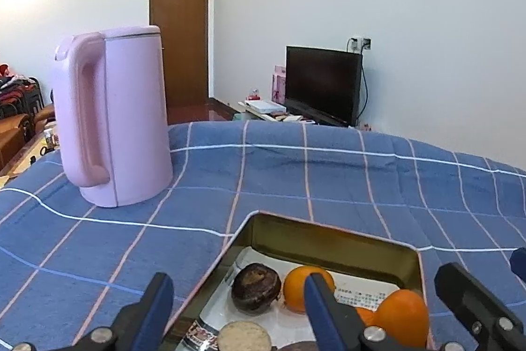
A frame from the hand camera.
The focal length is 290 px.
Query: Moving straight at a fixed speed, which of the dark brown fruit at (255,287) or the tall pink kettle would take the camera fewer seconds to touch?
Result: The dark brown fruit
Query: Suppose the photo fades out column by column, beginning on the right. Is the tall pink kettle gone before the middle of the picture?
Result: No
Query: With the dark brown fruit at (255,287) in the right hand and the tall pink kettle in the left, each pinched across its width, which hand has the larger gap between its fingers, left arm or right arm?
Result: Left arm
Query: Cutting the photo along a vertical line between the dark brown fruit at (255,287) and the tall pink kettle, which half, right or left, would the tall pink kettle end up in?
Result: Left
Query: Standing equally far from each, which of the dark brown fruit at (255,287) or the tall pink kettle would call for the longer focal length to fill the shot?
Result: The dark brown fruit
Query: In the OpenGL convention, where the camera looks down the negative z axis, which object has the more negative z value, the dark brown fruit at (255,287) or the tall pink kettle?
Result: The tall pink kettle
